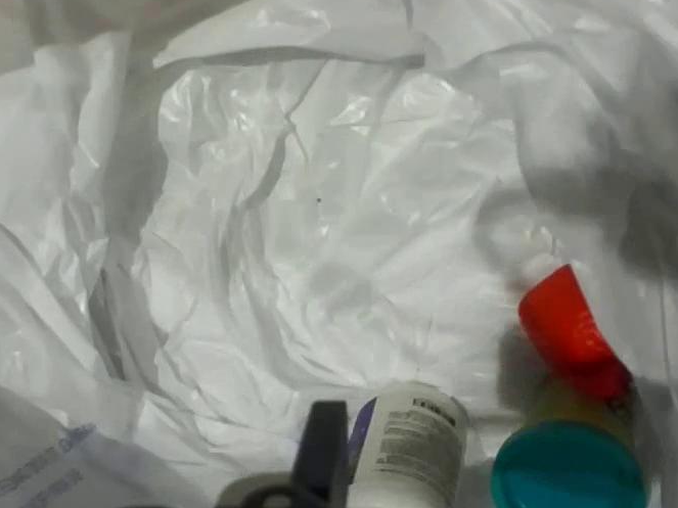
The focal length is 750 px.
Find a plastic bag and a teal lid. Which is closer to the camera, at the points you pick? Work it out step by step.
Plastic bag: pixel (176, 191), depth ~ 29.4 cm
Teal lid: pixel (567, 472), depth ~ 25.0 cm
Depths: 25.0 < 29.4
Closer: teal lid
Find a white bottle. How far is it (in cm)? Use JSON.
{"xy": [412, 424], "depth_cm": 28.7}
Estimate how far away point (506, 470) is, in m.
0.256
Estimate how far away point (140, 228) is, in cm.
31.0
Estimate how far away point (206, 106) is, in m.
0.271
